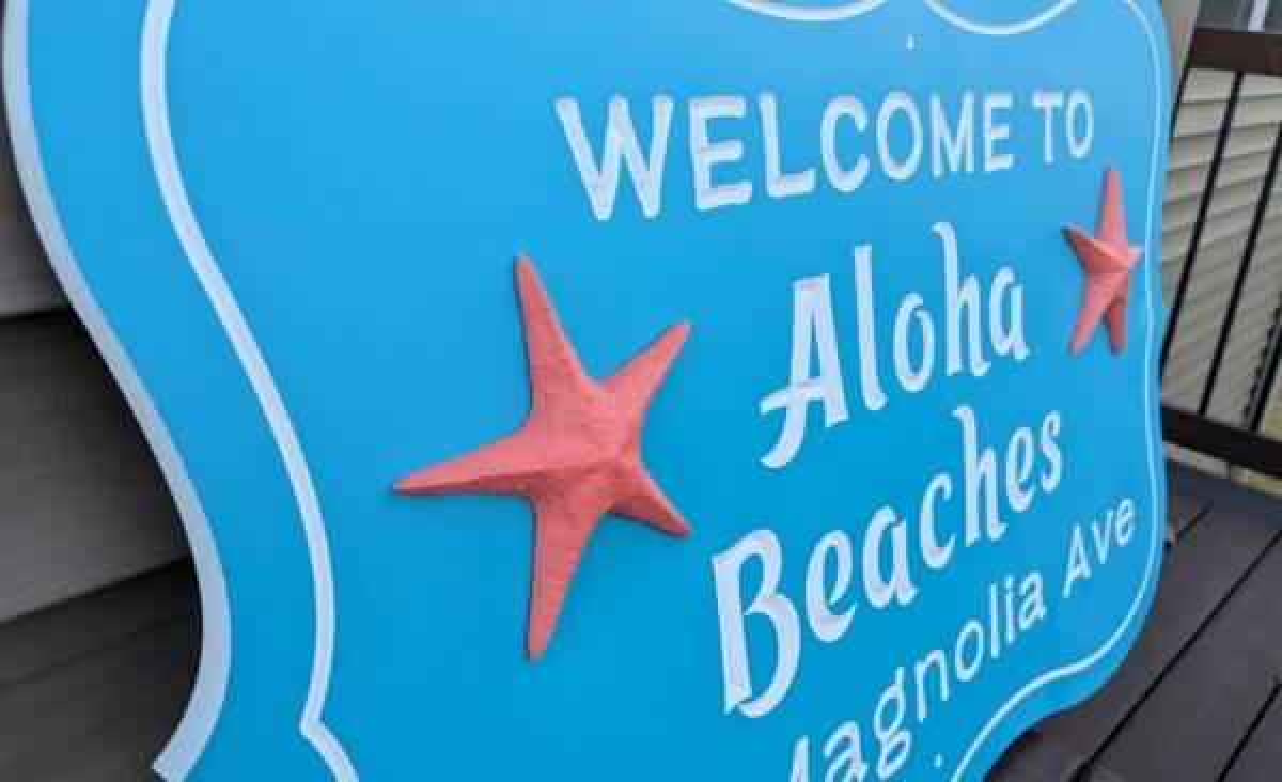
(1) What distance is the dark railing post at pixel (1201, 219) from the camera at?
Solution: 2.922 m
